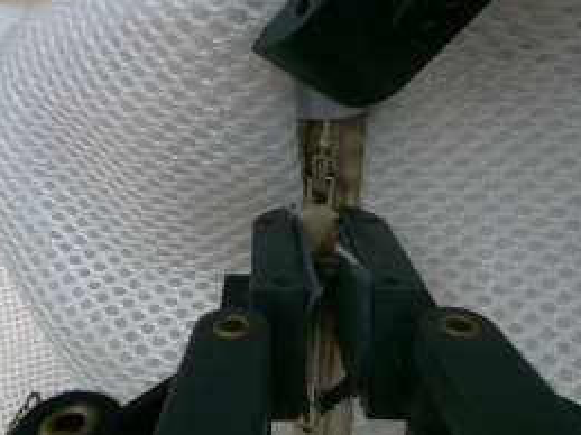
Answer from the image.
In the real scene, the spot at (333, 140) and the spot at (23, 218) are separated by 117 millimetres, point to point.
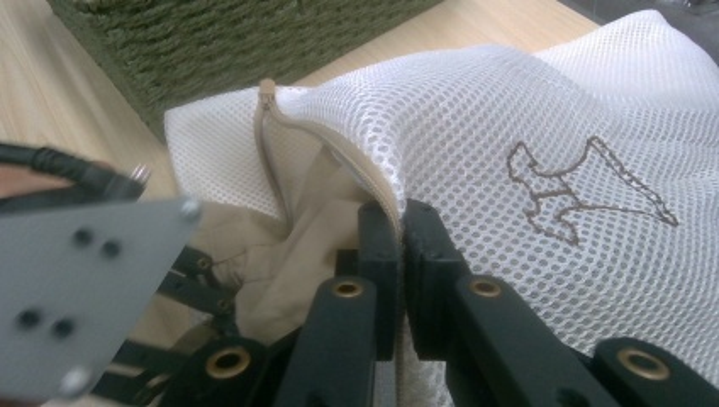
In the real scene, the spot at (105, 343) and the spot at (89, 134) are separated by 295 millimetres, point to point.
